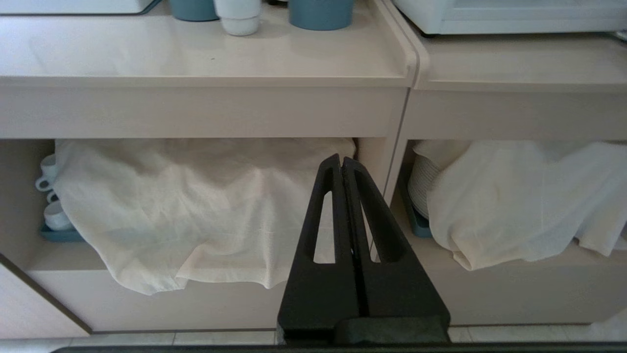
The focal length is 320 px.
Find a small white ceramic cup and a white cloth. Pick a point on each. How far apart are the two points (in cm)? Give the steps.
Small white ceramic cup: pixel (57, 221), depth: about 77.1 cm
White cloth: pixel (186, 207), depth: about 72.7 cm
Difference in the image plane: about 33.5 cm
Depth difference = 77.1 - 72.7 = 4.4 cm
Straight-line distance = sqrt(difference in the image plane^2 + depth difference^2) = sqrt(33.5^2 + 4.4^2) = 33.8 cm
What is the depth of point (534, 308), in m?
0.973
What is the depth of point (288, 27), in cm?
56.2
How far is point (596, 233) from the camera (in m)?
0.794
